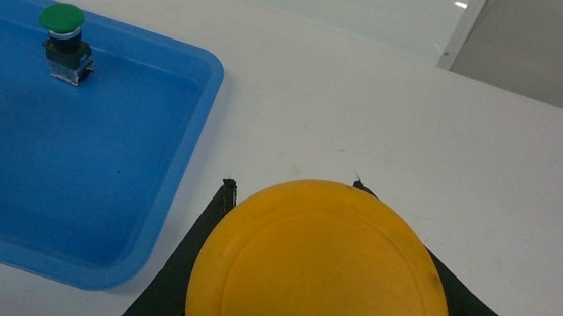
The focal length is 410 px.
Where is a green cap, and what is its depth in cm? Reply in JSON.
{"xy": [60, 18], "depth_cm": 35.6}
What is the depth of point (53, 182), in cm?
33.7
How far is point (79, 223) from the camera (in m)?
0.320
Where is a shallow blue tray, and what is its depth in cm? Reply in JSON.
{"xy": [53, 177], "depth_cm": 34.0}
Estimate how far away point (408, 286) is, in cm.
6.5
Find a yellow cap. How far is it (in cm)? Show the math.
Location: (312, 259)
Endpoints: (197, 260), (430, 260)
Span in pixels = 430 - 197 = 233 px
Physical span: about 4.0 cm
Depth = focal length * physical span / span in pixels = 410 * 4.0 / 233 = 7.0 cm
